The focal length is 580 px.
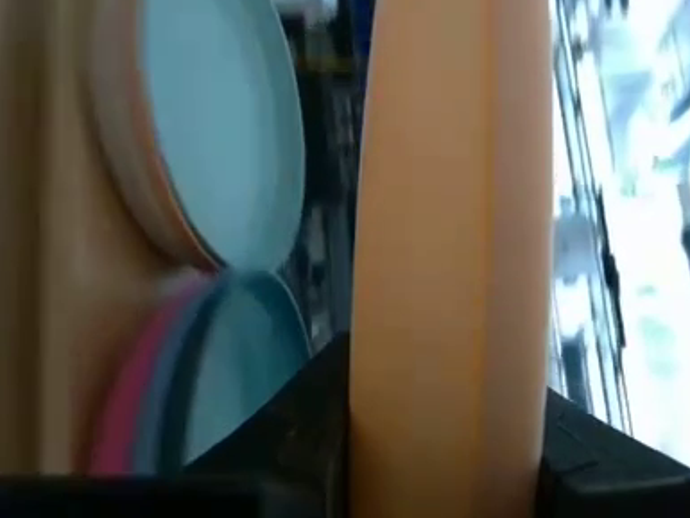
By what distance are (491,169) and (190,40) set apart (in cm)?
30.3

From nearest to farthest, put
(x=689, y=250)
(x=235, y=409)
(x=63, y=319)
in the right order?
(x=63, y=319)
(x=235, y=409)
(x=689, y=250)

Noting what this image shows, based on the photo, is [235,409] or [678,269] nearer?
[235,409]

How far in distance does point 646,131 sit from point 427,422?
3.563m

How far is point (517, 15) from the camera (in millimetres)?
68

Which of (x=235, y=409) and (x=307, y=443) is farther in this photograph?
(x=235, y=409)

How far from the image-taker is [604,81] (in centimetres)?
327.2

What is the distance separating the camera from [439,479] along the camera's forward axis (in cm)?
6.7

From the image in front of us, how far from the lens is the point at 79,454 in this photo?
209mm

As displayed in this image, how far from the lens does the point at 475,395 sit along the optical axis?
0.215 feet

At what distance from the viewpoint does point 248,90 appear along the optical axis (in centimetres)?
38.3

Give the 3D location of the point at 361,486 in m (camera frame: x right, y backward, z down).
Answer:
(0.002, -0.070, 0.028)

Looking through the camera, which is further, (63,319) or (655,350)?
(655,350)

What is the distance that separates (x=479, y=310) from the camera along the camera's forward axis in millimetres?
66

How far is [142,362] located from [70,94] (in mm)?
110

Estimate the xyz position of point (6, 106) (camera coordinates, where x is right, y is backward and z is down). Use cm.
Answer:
(-15.0, -25.7, -6.8)

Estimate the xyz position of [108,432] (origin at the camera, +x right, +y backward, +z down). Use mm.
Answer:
(-82, -203, 61)

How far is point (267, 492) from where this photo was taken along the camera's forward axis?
1.51 inches

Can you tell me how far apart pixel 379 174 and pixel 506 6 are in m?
0.025

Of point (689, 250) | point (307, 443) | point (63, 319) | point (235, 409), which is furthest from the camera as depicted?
point (689, 250)

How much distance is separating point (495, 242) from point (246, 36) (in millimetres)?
354

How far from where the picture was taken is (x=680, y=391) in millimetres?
3018

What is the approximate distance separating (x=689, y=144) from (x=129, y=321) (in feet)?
11.210
